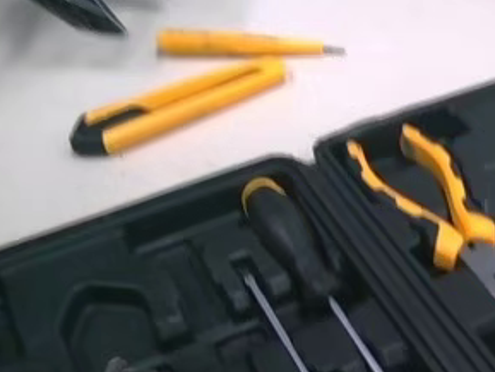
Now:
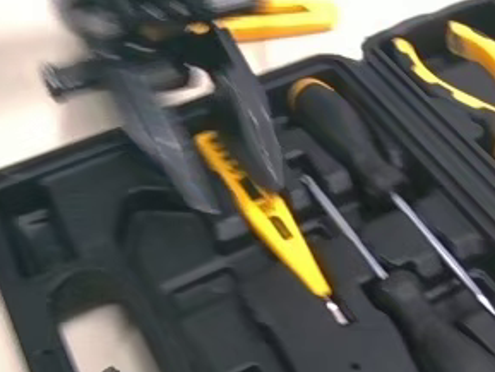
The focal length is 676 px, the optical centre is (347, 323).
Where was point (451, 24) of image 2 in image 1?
[403, 127]
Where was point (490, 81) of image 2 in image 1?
[435, 186]
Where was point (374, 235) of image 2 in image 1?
[306, 342]
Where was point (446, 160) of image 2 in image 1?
[381, 269]
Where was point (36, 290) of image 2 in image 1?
out of view
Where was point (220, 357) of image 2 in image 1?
out of view
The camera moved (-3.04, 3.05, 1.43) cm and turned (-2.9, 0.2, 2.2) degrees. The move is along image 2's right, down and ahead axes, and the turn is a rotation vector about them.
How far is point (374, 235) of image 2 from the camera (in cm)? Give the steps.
Same point in image 1: (306, 342)
Lens distortion: small
Without the rotation = (306, 342) rotated by (2.9, -0.2, -2.2) degrees = (304, 309)
Parallax in y = 309 − 235 = 74 px
Pixels from centre = 309 − 323 = -14 px
Depth = (focal length × move down − pixels from centre × move ahead) ÷ parallax = (676 × 3.05 − (-14) × 1.43) ÷ 74 = (2061.8 − (-20.02)) ÷ 74 = 2081.82 ÷ 74 = 28.1 cm
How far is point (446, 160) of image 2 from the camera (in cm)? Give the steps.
Same point in image 1: (381, 269)
Lens distortion: small
Without the rotation = (381, 269) rotated by (2.9, -0.2, -2.2) degrees = (376, 233)
Parallax in y = 233 − 160 = 73 px
Pixels from centre = 233 − 323 = -90 px
Depth = (focal length × move down − pixels from centre × move ahead) ÷ parallax = (676 × 3.05 − (-90) × 1.43) ÷ 73 = (2061.8 − (-128.7)) ÷ 73 = 2190.5 ÷ 73 = 30.0 cm
